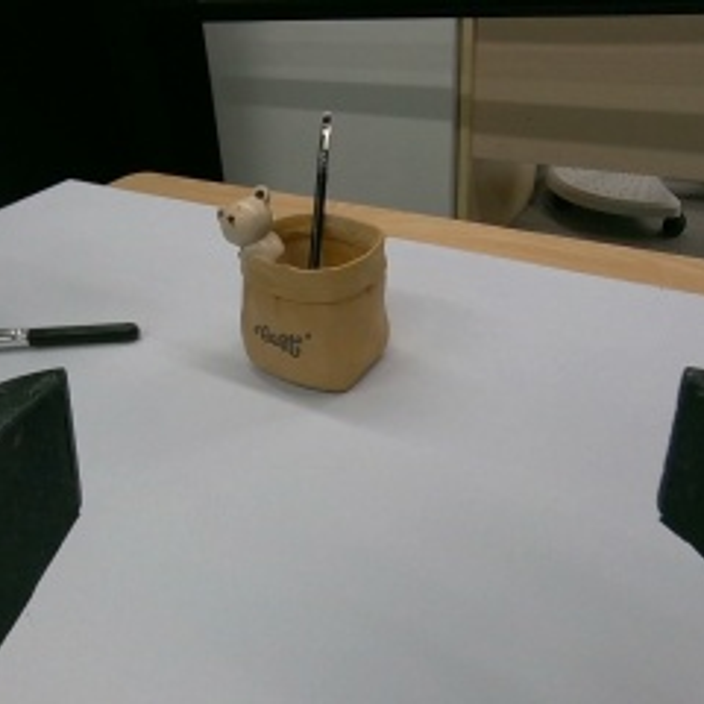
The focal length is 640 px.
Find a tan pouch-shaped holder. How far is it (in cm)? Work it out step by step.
Position in the image: (312, 309)
Opposite edges: (244, 302), (382, 302)
Size in the image = 382 - 244 = 138 px
True size ≈ 7.4 cm
Distance from the camera = focal length · true size / size in the image = 640 · 7.4 / 138 = 34.3 cm
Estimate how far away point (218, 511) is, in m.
0.29
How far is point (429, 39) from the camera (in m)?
1.42
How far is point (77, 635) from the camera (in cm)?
24.2
